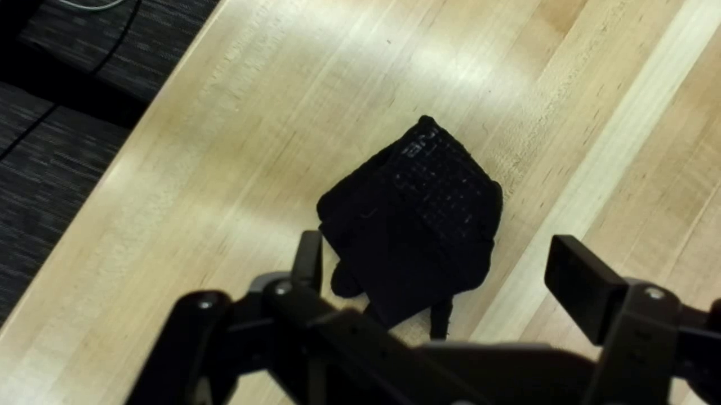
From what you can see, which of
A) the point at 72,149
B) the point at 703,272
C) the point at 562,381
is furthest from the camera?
the point at 72,149

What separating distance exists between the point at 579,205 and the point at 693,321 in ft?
0.549

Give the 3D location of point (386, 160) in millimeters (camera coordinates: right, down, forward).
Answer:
(16, -26, 257)

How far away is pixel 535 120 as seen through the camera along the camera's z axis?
27.0 cm

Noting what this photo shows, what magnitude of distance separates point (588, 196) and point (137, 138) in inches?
11.78

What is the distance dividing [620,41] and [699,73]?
54mm

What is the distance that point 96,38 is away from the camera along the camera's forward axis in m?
1.269

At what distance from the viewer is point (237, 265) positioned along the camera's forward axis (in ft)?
0.886

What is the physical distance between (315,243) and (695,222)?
10.23 inches

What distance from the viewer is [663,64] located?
26.9 centimetres

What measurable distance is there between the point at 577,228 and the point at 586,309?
0.149 meters

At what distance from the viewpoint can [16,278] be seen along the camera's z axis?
1.263 metres

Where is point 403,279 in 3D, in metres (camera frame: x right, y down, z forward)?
(0.025, 0.045, 0.242)

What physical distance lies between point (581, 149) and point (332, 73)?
0.560 feet

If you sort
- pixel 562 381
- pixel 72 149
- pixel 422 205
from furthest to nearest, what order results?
pixel 72 149, pixel 422 205, pixel 562 381

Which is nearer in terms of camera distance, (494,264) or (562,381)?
(562,381)

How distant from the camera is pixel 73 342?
0.271 m

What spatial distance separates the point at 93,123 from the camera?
1.263m

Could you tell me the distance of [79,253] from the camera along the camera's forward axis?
10.75 inches

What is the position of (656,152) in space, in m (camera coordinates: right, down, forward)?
(0.190, -0.032, 0.266)

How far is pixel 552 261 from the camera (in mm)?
158

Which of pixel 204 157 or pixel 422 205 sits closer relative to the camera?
pixel 422 205

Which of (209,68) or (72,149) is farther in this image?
(72,149)
